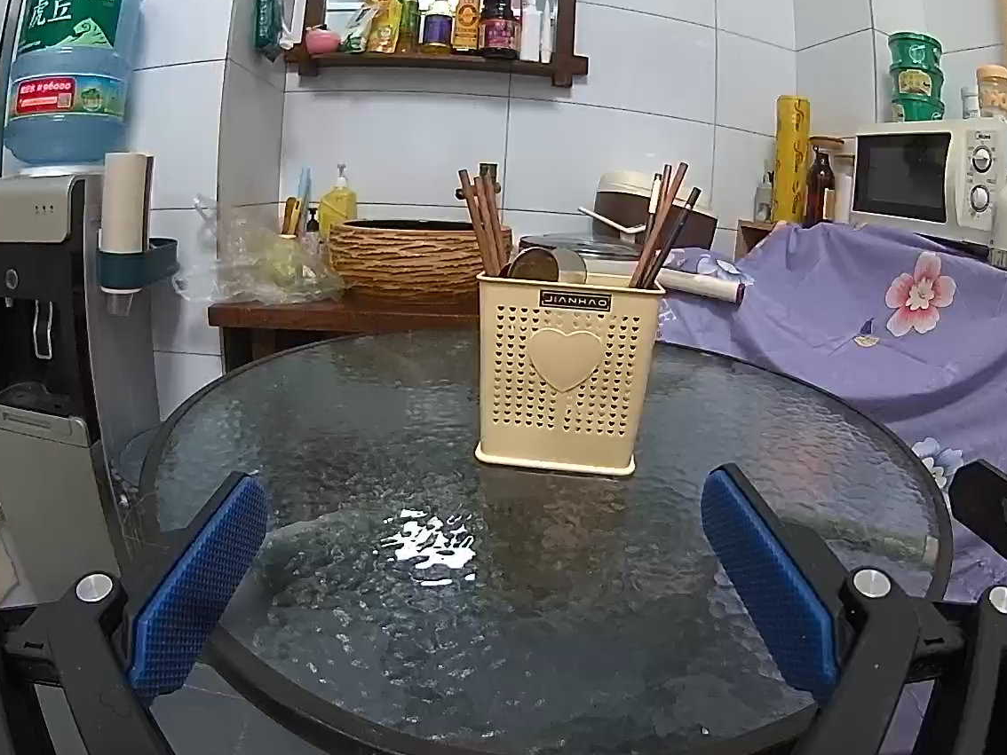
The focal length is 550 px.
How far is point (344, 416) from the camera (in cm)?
52.4
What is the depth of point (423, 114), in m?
1.34
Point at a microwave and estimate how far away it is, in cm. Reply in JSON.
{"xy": [932, 181], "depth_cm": 80.3}
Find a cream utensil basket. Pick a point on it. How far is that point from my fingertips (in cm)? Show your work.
Where the fingertips would meet: at (484, 457), depth ≈ 13.1 cm
Cream utensil basket: at (567, 353), depth ≈ 41.4 cm
Ahead = object depth − fingertip depth = 41.4 − 13.1 = 28.3 cm
Right of the fingertips ≈ 6.3 cm
Down from the fingertips ≈ -0.6 cm
Straight-line distance = √(ahead² + right² + down²) = √(28.3² + 6.3² + (-0.6)²) = 29.0 cm
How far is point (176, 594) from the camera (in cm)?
7.3
